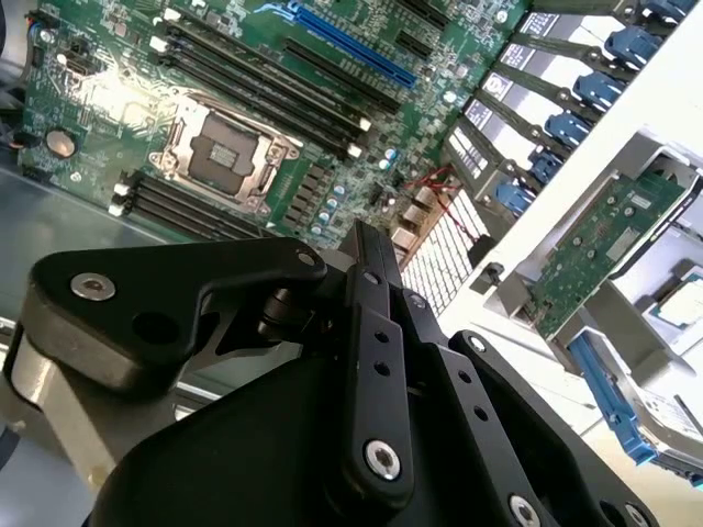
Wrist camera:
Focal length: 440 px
deeper of point (87, 119) and point (355, 434):
Point (87, 119).
point (355, 434) distance from point (73, 37):
353 millimeters.
lens-to-point (73, 37) distance:
297 millimeters.
farther target (point (487, 226), point (136, 239)):
Point (136, 239).
distance camera to point (113, 242):
341 millimeters.
